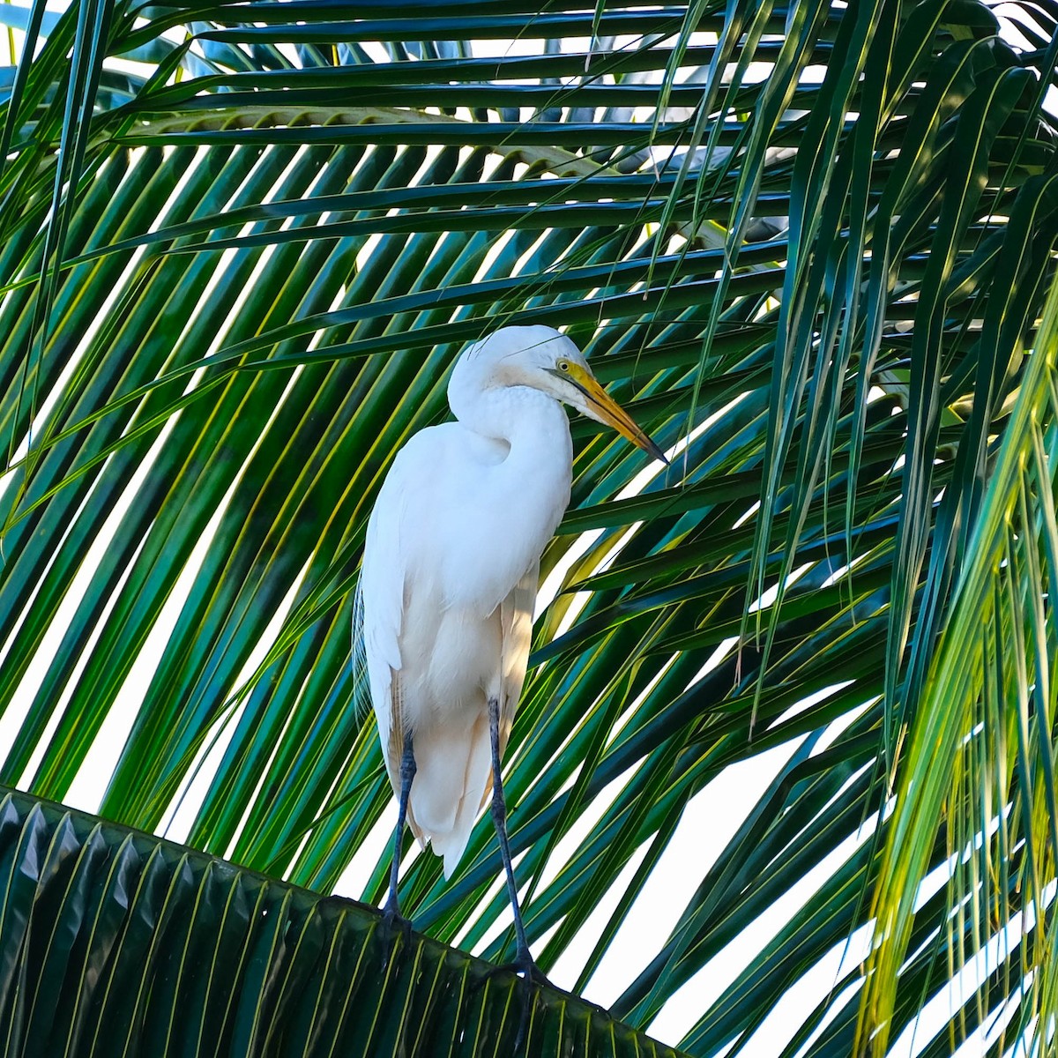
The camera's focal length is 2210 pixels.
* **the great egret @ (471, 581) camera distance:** 1809 millimetres.
